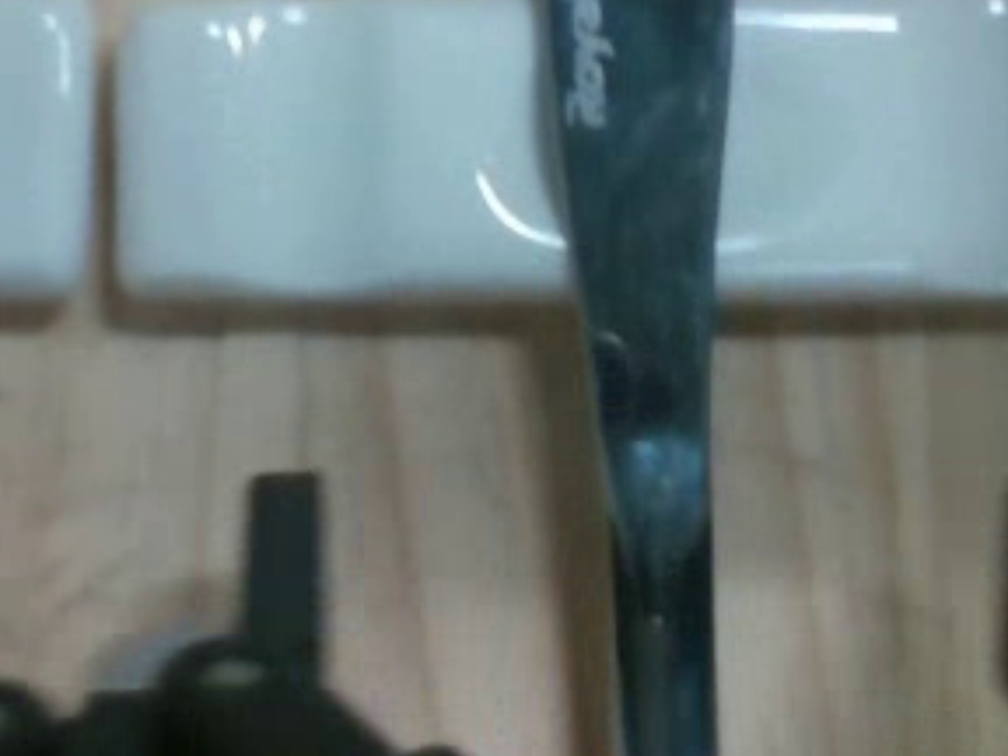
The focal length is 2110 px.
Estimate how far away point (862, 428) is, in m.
0.227
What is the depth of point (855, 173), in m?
0.222
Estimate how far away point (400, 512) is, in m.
0.226
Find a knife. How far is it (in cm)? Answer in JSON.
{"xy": [638, 15], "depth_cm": 21.8}
